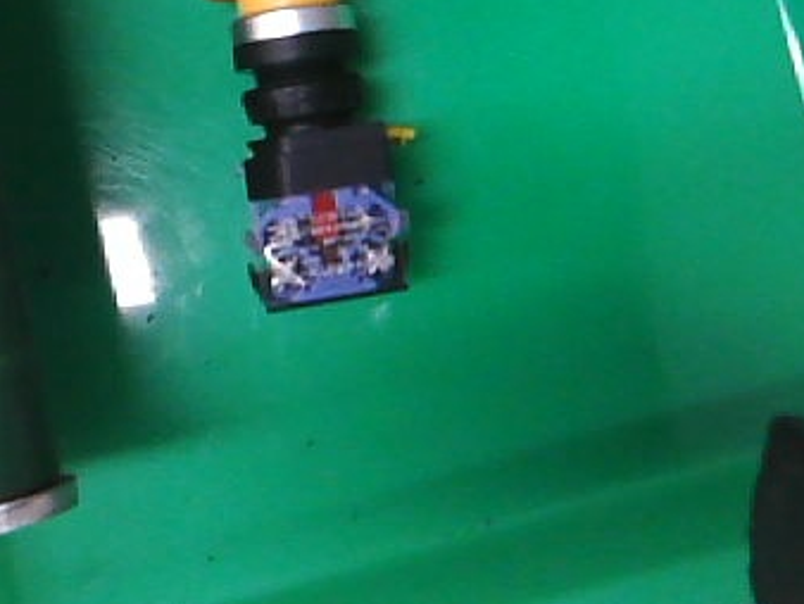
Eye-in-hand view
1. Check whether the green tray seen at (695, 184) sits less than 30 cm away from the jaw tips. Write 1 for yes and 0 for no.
1
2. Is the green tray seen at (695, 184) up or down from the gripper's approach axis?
down
